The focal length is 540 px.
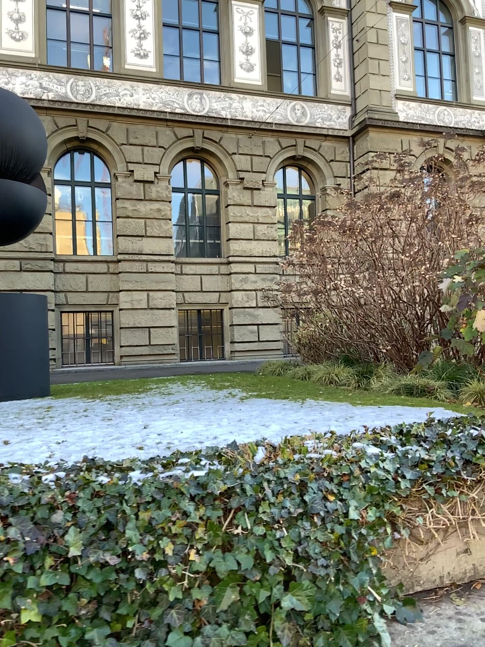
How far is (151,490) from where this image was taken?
1875mm

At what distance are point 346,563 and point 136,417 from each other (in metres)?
2.71

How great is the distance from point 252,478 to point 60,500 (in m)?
0.68

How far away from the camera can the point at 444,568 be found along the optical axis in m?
2.25

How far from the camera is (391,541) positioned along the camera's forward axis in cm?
210

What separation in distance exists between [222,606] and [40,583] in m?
0.57

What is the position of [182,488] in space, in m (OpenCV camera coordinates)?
(-0.21, 0.61, 1.91)

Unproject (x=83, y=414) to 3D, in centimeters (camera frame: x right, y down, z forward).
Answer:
(-135, 84, 458)

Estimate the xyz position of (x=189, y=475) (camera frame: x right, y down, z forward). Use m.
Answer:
(-0.19, 0.59, 2.00)

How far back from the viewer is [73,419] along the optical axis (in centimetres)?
428

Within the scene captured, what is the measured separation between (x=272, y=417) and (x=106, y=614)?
2.59 meters

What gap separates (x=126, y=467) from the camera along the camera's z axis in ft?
6.63

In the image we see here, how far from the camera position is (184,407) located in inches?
191

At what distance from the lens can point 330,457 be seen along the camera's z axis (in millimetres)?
2189

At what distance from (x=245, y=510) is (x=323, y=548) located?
11.6 inches

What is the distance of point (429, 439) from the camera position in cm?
243

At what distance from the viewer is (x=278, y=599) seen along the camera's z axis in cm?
172
